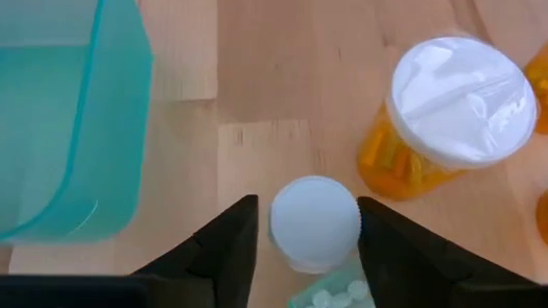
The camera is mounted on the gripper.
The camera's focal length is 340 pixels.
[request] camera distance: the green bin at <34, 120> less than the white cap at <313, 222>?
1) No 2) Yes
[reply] 1)
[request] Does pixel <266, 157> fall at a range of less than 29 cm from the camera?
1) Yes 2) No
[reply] 1)
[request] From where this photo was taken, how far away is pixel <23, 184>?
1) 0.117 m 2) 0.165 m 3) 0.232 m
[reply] 2)
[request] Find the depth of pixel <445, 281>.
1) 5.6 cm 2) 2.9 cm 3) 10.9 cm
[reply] 1)
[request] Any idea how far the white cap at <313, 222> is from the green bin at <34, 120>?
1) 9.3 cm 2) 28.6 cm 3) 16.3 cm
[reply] 3)
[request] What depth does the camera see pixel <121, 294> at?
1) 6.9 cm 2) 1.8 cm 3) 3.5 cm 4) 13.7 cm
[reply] 3)
